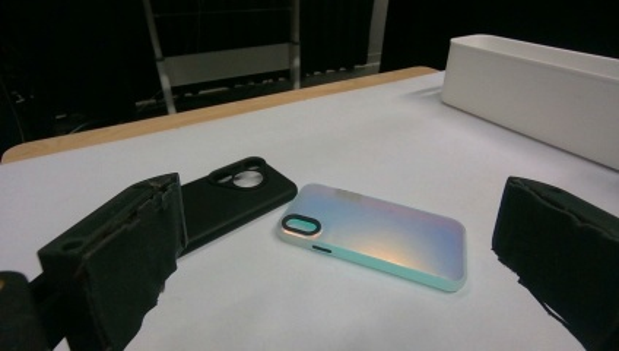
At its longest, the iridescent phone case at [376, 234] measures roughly 14.3 centimetres.
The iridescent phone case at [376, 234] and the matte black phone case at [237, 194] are 12.7 centimetres apart.
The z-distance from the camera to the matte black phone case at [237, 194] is 28.7 centimetres.
